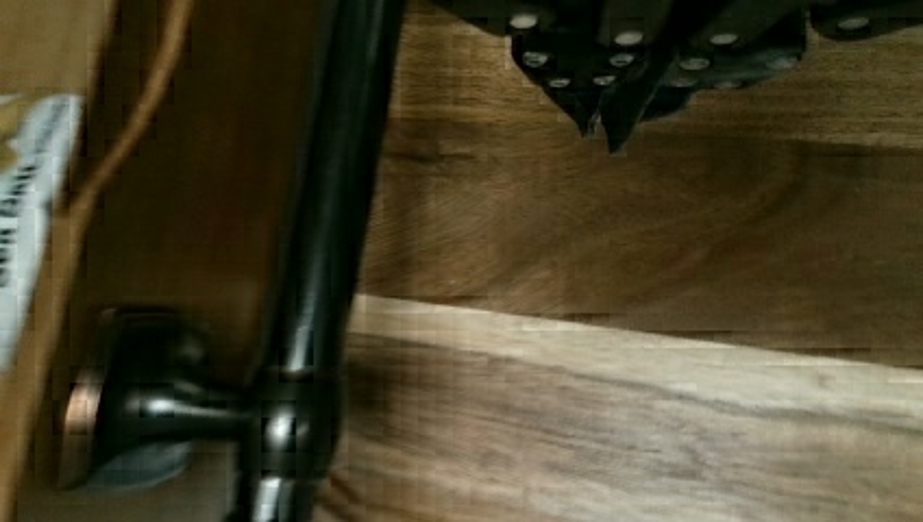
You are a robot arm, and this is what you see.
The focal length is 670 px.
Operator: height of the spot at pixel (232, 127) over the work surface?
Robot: It's 4.8 cm up.
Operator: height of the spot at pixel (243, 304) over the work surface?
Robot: Its height is 1.9 cm.
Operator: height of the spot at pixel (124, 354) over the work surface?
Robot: It's 8.3 cm up.
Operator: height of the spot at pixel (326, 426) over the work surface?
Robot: It's 6.7 cm up.
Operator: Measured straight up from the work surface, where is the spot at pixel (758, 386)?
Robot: It's 0.0 cm up.
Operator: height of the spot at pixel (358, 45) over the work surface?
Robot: Its height is 6.9 cm.
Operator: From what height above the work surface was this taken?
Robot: The camera is at 24.2 cm.
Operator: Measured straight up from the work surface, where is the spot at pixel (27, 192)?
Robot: It's 6.5 cm up.
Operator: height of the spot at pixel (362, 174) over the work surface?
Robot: It's 6.5 cm up.
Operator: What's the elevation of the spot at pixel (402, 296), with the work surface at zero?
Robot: It's 0.0 cm up.
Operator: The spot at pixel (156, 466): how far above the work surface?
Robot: Its height is 6.0 cm.
